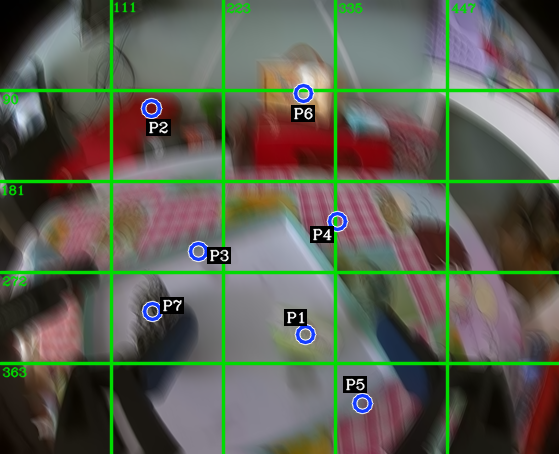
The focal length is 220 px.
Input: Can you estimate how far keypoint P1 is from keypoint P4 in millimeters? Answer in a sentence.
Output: The estimated distance from keypoint P1 to keypoint P4 is 200 millimetres.
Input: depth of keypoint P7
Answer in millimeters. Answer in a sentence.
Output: Judging by eye, keypoint P7 is 154 millimetres from the camera.
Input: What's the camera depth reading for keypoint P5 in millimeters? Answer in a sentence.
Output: Relative to the camera, keypoint P5 sits at a depth of 134 millimetres.
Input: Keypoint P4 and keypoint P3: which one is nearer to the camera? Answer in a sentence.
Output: Between keypoint P3 and keypoint P4, the nearer to the camera turns out to be keypoint P3.
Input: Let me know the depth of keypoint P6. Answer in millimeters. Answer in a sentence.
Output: Judging by eye, keypoint P6 is 430 millimetres from the camera.
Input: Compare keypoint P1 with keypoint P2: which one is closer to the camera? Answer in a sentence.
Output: Weighing keypoint P1 against keypoint P2 for camera distance, the nearer is keypoint P1.
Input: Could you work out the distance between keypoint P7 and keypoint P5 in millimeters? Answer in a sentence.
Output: Going straight from keypoint P7 to keypoint P5 covers 194 millimetres.
